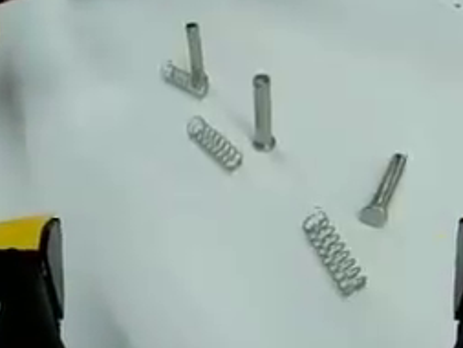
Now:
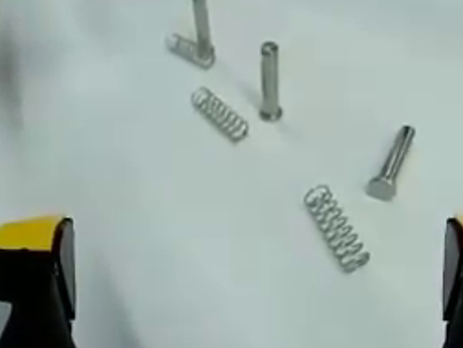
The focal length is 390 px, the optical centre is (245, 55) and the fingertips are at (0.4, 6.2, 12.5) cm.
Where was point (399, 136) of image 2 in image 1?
[391, 163]
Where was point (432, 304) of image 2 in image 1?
[440, 311]
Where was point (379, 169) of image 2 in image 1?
[372, 197]
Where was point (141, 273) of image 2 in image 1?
[138, 298]
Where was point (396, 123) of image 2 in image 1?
[388, 151]
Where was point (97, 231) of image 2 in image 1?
[93, 257]
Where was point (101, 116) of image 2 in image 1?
[98, 144]
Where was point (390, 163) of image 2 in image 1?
[382, 191]
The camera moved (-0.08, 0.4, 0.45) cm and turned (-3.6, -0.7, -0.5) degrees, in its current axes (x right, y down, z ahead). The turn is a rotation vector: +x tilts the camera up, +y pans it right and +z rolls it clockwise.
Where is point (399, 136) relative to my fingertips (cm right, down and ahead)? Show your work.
Match in image 1: (391, 163)
Lens distortion: too large to triangulate
Depth ≈ 24.3 cm
Right of the camera ≈ 10.3 cm
Down from the camera ≈ 5.4 cm
Offset = (right, down, depth) − fingertips = (10.3, 5.4, 24.3) − (0.4, 6.2, 12.5) = (9.9, -0.8, 11.8) cm
If I closed now, would that point be between the fingertips? no
